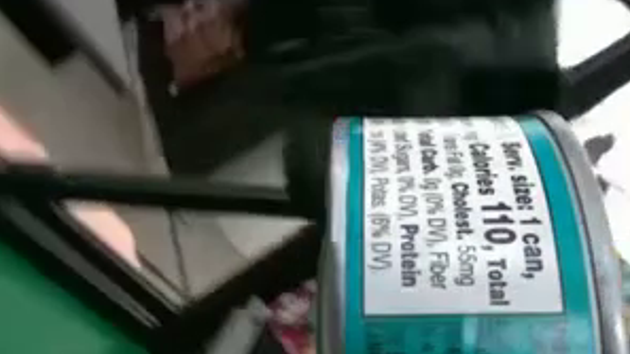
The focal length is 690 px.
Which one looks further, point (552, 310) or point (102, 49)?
point (102, 49)

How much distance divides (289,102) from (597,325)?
0.151 metres

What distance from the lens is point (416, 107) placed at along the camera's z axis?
0.214 m

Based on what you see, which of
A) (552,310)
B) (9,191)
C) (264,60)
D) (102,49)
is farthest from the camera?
(102,49)

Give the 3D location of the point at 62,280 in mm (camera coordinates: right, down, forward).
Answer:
(-189, 80, 536)

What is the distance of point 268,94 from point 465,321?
15.0cm

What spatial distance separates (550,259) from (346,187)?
0.085 feet

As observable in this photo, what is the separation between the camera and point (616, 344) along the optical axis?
70 millimetres

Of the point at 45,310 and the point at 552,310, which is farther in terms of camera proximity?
the point at 45,310

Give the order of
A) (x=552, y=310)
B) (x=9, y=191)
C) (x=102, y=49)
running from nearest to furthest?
(x=552, y=310) < (x=9, y=191) < (x=102, y=49)

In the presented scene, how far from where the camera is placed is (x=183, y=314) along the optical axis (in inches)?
24.07

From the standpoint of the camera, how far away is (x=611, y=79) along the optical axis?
1.903 feet

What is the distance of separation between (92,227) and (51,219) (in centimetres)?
5.5

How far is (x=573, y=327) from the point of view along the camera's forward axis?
7.0 cm

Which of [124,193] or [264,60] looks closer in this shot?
[264,60]

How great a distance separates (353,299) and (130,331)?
55.3cm

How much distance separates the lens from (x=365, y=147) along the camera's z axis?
0.091 meters

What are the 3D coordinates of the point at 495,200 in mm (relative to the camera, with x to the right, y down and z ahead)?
(22, 3, 81)

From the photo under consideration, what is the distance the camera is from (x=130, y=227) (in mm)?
738

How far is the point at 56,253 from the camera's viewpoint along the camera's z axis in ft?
1.731

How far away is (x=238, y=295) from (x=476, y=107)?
38.6 cm

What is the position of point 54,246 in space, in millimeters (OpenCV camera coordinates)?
(-191, 53, 529)

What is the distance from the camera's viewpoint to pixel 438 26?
0.212m
